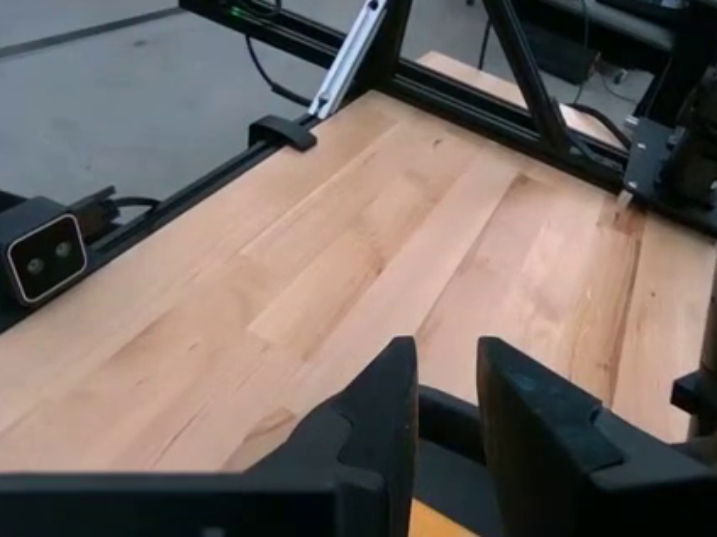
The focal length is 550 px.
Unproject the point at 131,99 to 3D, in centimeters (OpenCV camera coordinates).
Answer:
(-82.0, -61.7, 206.1)

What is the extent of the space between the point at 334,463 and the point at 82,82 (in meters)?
2.36

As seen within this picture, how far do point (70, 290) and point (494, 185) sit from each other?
37.1 centimetres

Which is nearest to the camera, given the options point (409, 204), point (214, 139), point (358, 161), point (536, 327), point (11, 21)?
point (536, 327)

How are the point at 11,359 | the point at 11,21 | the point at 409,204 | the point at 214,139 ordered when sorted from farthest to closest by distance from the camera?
the point at 11,21 → the point at 214,139 → the point at 409,204 → the point at 11,359

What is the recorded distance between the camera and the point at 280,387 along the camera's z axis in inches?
12.76

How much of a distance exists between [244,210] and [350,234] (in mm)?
83

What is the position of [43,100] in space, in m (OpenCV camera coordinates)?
(-1.067, -0.572, 1.948)

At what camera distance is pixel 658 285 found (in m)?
0.46

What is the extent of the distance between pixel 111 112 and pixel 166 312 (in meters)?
1.87

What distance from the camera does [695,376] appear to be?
20.3cm

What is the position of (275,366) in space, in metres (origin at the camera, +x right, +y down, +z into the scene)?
(-0.049, 0.059, 0.334)

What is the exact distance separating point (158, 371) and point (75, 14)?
8.864 ft

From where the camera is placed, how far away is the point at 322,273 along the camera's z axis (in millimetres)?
400

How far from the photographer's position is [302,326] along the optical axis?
360 mm

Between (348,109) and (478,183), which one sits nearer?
(478,183)

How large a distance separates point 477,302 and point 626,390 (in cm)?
11.9

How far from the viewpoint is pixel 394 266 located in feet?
1.38

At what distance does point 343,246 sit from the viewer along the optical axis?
16.78 inches

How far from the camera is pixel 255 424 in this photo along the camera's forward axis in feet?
1.00

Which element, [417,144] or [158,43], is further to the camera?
[158,43]

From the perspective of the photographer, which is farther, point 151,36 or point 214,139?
point 151,36

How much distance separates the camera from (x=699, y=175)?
1.720 ft
